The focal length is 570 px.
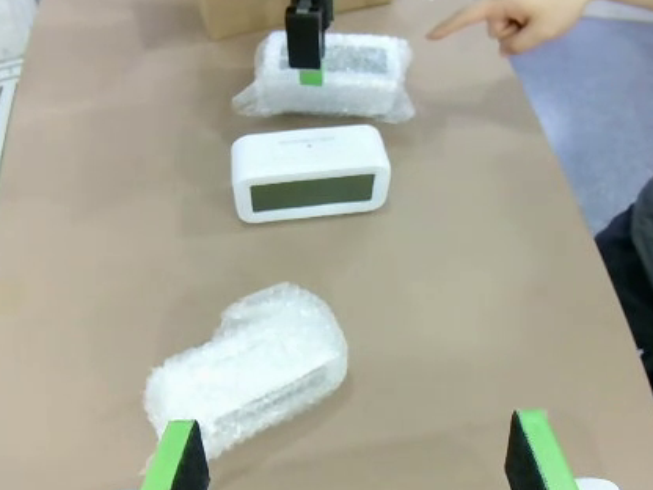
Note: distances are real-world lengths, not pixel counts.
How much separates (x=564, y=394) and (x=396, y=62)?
1.185ft

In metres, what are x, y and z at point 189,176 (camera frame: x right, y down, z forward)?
(-0.135, -0.068, 0.552)

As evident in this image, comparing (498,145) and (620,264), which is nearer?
(498,145)

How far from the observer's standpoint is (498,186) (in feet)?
1.84

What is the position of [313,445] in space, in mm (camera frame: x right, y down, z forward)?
(-11, 156, 429)

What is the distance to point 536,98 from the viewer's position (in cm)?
187.4

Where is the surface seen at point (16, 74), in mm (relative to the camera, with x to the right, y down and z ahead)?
(-507, -281, 814)

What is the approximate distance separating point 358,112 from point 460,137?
0.365 ft

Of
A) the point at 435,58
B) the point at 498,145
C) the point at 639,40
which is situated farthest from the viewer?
the point at 639,40

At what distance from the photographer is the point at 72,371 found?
448 millimetres

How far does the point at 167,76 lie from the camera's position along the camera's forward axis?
622 millimetres

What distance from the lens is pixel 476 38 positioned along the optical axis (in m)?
0.68

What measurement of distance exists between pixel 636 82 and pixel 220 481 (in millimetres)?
2209

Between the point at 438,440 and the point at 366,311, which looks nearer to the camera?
the point at 438,440

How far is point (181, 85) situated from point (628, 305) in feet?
2.08

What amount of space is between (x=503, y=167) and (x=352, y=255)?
0.19 m

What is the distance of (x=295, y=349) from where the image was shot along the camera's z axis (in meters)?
0.39

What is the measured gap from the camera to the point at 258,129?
0.58 meters

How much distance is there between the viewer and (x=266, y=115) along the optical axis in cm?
59.6

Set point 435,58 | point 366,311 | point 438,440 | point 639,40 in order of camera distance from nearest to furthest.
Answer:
point 438,440
point 366,311
point 435,58
point 639,40

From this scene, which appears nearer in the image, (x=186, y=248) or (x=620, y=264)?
(x=186, y=248)

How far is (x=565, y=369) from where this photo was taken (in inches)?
18.31

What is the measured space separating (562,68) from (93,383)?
2.03m
